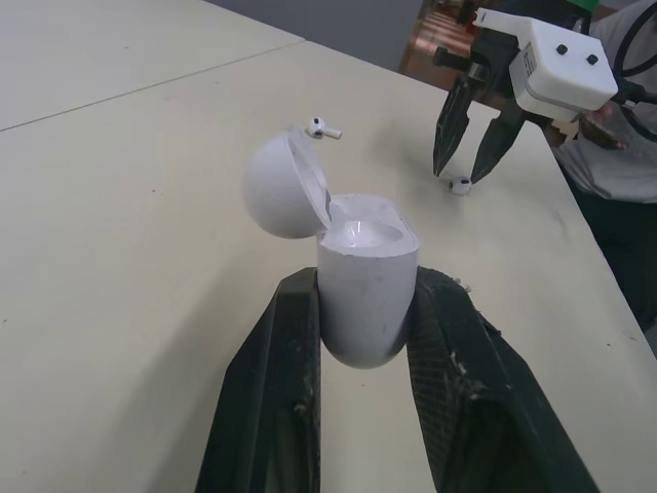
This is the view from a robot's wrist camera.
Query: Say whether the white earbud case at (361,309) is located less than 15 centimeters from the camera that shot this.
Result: Yep.
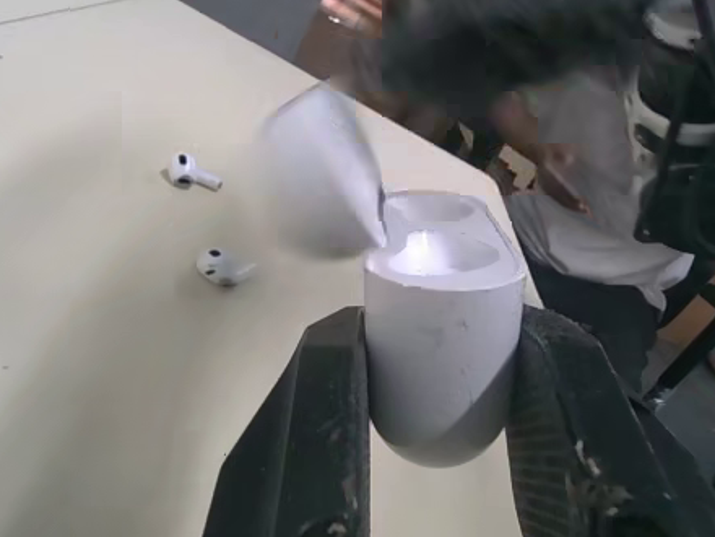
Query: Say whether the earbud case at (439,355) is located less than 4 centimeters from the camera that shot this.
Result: Nope.
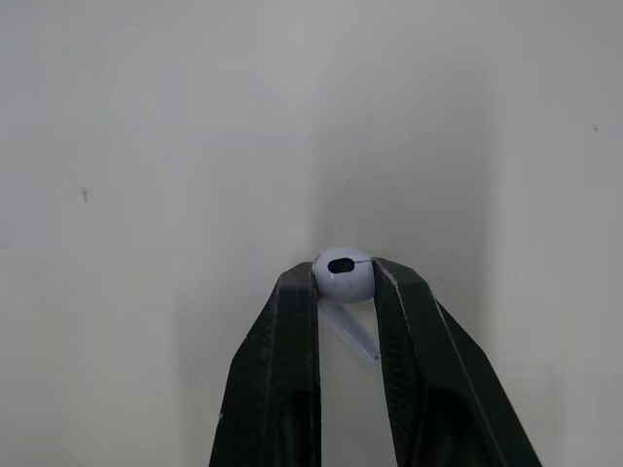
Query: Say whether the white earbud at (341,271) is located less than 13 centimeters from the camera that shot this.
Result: Yep.
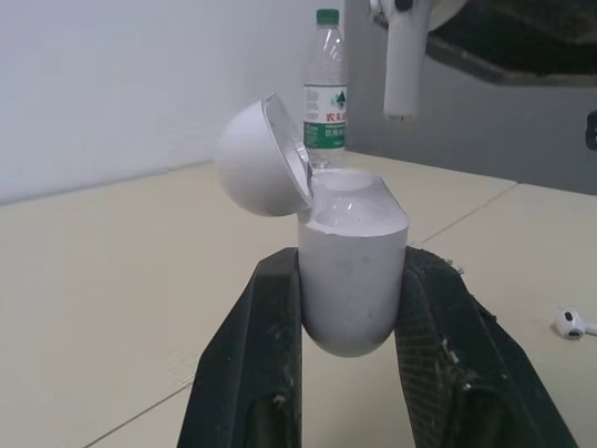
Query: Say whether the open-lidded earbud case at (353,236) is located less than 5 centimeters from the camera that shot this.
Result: Nope.
